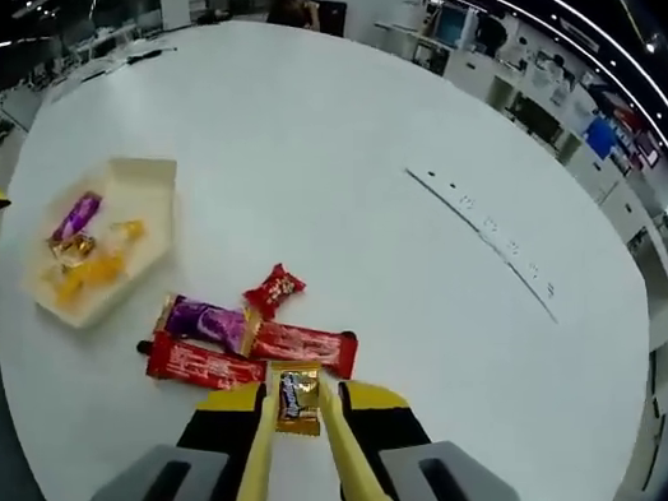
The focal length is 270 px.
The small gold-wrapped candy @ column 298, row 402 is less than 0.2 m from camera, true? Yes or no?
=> Yes.
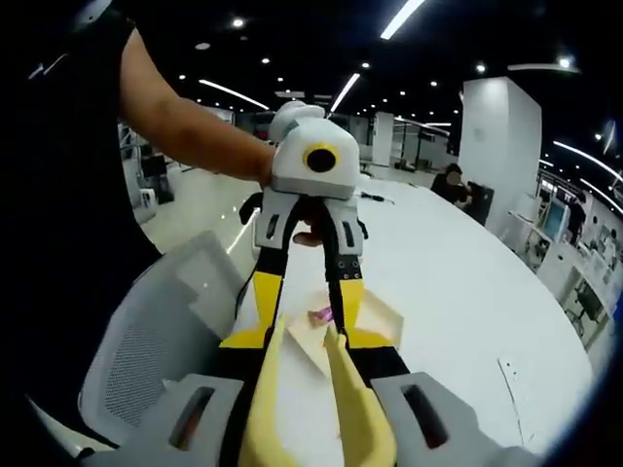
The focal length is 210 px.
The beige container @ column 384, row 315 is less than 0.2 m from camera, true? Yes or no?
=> No.
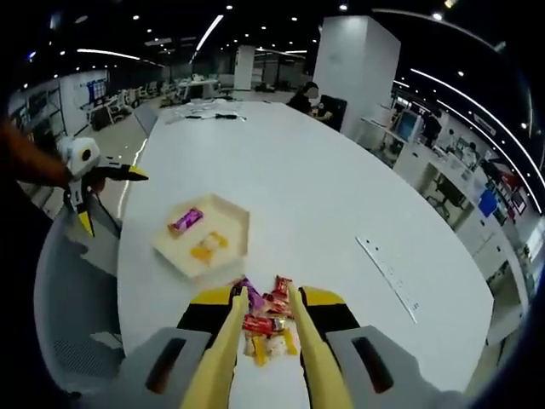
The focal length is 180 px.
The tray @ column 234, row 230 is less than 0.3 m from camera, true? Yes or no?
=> No.
